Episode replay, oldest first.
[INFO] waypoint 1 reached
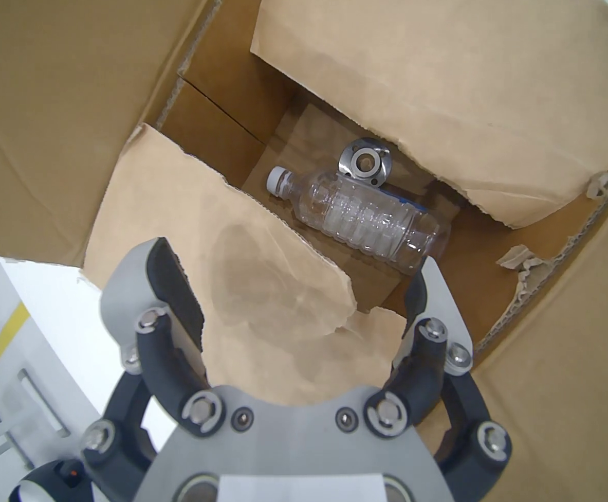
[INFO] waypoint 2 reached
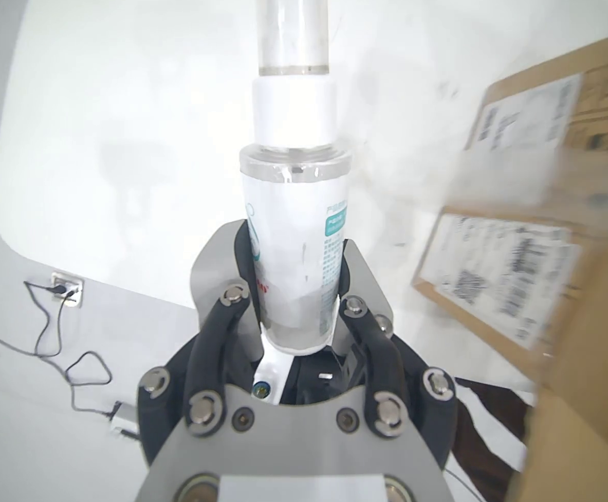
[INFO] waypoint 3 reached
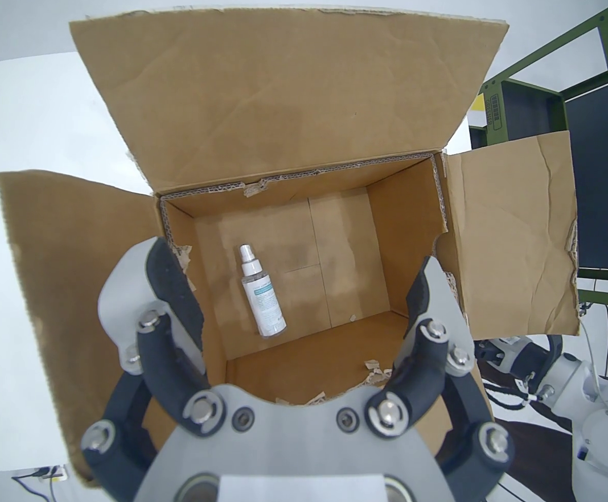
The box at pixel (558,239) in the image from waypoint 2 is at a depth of 16 centimeters.
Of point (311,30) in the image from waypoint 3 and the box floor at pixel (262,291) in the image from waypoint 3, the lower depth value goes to point (311,30) in the image from waypoint 3.
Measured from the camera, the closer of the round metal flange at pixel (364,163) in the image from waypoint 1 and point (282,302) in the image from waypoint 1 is point (282,302) in the image from waypoint 1.
